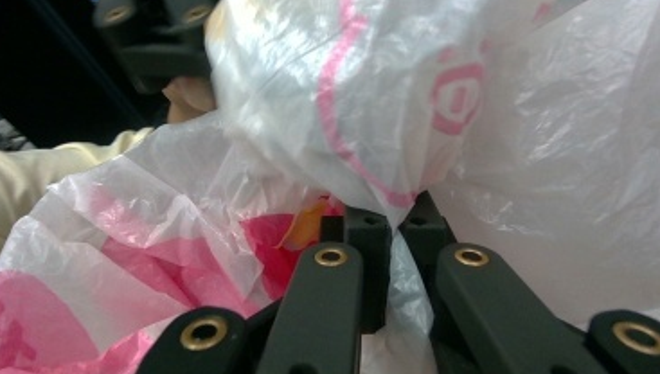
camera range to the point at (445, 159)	100 millimeters
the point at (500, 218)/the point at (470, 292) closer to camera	The point at (470, 292)
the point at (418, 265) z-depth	88 millimeters
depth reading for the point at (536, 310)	63 millimeters
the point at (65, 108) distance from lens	1231 millimeters
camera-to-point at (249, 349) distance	64 millimeters
